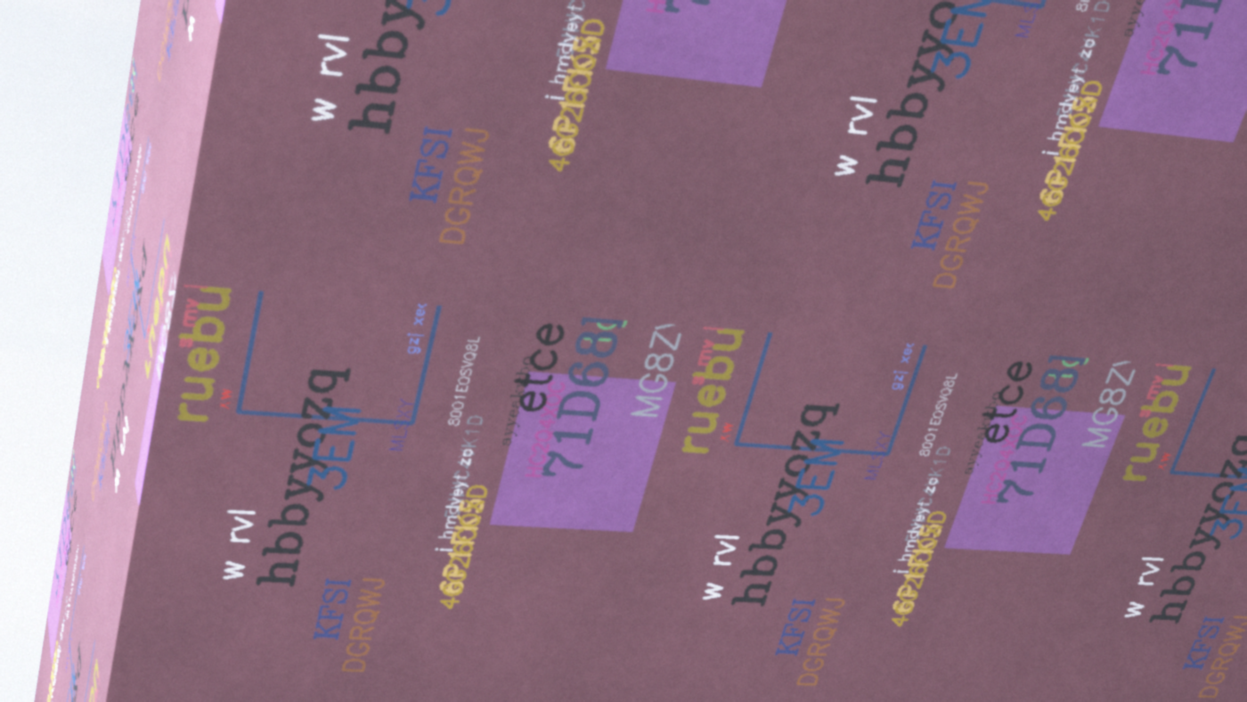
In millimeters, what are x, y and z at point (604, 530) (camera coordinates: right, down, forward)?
(-2, 22, 309)

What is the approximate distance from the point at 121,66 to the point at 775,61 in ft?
1.300

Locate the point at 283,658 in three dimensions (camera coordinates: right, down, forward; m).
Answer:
(-0.042, 0.038, 0.307)

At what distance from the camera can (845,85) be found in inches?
11.13

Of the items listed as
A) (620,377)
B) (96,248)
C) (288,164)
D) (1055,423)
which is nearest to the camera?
(288,164)

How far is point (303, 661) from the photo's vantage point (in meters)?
0.308

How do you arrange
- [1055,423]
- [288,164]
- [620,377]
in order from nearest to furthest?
[288,164] < [620,377] < [1055,423]

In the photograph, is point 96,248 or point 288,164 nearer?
point 288,164

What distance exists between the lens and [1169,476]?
1.074ft

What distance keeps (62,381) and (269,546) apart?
22.5 centimetres

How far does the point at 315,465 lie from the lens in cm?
29.3

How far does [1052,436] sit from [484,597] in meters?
0.076

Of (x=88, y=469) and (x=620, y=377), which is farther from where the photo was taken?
(x=88, y=469)

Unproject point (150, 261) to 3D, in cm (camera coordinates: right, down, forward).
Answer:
(-5.7, -1.1, 29.6)

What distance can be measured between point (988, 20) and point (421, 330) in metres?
0.074

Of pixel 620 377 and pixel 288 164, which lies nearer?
pixel 288 164

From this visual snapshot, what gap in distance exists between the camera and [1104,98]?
29.2 cm

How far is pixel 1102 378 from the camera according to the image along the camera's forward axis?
1.035 feet

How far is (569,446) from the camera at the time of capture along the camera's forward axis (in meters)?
0.300

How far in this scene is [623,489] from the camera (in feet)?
1.004

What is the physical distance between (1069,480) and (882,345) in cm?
3.7

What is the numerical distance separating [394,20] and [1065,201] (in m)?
0.087

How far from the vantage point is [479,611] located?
0.311 m
